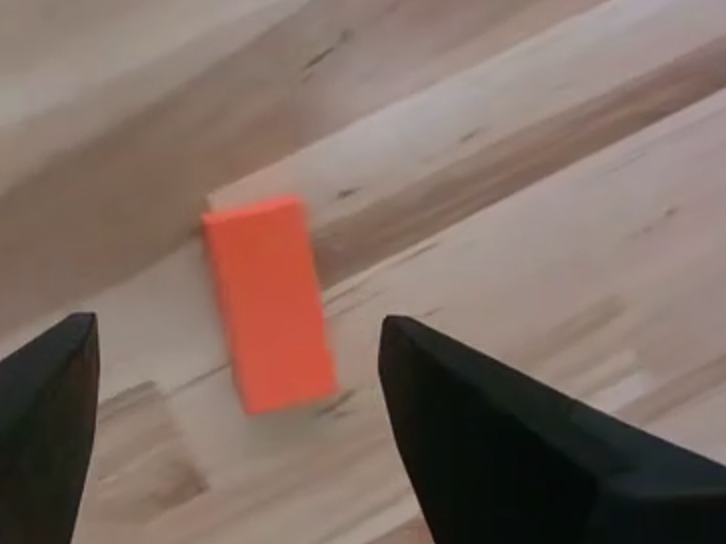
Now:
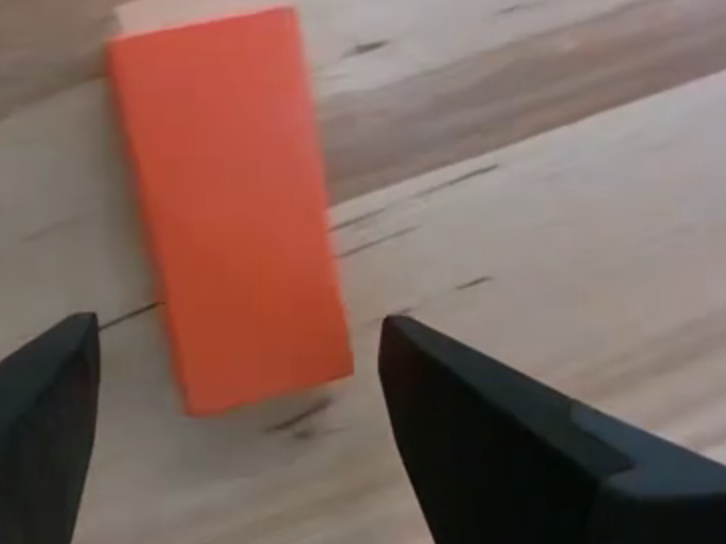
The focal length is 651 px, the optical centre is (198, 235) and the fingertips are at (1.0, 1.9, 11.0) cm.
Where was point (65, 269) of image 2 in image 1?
[184, 340]
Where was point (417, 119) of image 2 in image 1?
[380, 227]
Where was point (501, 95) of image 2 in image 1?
[428, 206]
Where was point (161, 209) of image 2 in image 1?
[240, 309]
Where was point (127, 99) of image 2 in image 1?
[215, 249]
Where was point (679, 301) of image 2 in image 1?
[557, 308]
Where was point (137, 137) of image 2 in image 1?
[227, 273]
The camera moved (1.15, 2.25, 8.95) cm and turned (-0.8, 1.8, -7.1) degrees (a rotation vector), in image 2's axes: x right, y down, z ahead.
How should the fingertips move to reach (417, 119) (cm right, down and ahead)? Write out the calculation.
Match in image 1: (380, 227)
Lens distortion: small
Without the rotation = (380, 227) rotated by (0.8, -1.8, 7.1) degrees = (358, 239)
Shift in y = 239 - 119 = 120 px
Pixels from centre = 239 - 235 = 4 px
Depth = (focal length * move down - pixels from centre * move ahead) / shift = (651 * 2.25 - 4 * 8.95) / 120 = (1464.75 - 35.8) / 120 = 1428.95 / 120 = 11.9 cm
Right of the camera = (x - centre x) * depth / focal length = (417 - 198) * 11.9 / 651 = 4.0 cm
Down from the camera = (y - centre y) * depth / focal length = (119 - 235) * 11.9 / 651 = -2.1 cm
From the fingertips = (right, down, depth) - fingertips = (4.0, -2.1, 11.9) - (1.0, 1.9, 11.0) = (3.0, -4.0, 0.9) cm
If I closed now, would that point be between the fingertips? no
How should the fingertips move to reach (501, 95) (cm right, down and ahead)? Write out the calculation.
Match in image 1: (428, 206)
Lens distortion: small
Without the rotation = (428, 206) rotated by (0.8, -1.8, 7.1) degrees = (408, 224)
Shift in y = 224 - 95 = 129 px
Pixels from centre = 224 - 235 = -11 px
Depth = (focal length * move down - pixels from centre * move ahead) / shift = (651 * 2.25 - (-11) * 8.95) / 129 = (1464.75 - (-98.45)) / 129 = 1563.2 / 129 = 12.1 cm
Right of the camera = (x - centre x) * depth / focal length = (501 - 198) * 12.1 / 651 = 5.6 cm
Down from the camera = (y - centre y) * depth / focal length = (95 - 235) * 12.1 / 651 = -2.6 cm
From the fingertips = (right, down, depth) - fingertips = (5.6, -2.6, 12.1) - (1.0, 1.9, 11.0) = (4.6, -4.5, 1.1) cm
If I closed now, would that point be between the fingertips? no
